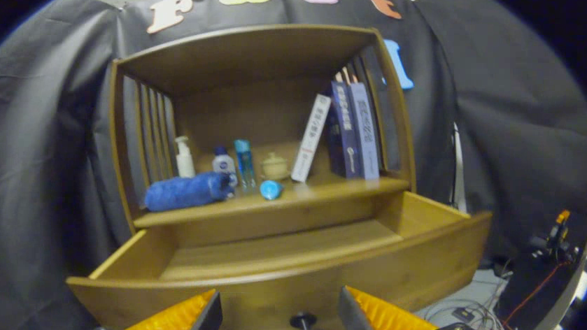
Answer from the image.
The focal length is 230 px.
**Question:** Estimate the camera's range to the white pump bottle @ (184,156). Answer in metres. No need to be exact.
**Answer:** about 0.58 metres

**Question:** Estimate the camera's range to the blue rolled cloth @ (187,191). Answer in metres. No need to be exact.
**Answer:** about 0.39 metres

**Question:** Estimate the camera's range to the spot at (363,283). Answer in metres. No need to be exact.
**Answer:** about 0.17 metres

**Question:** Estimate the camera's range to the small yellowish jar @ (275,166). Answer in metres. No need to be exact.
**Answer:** about 0.60 metres

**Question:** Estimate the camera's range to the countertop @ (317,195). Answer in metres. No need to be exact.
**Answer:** about 0.39 metres

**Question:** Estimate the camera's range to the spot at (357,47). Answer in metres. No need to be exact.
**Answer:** about 0.48 metres

